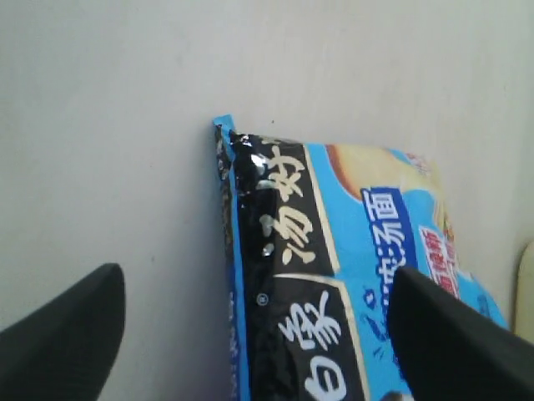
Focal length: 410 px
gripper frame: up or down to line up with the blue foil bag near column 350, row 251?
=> down
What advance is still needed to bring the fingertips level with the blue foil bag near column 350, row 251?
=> 6.2 centimetres
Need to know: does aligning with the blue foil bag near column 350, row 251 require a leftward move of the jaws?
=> no
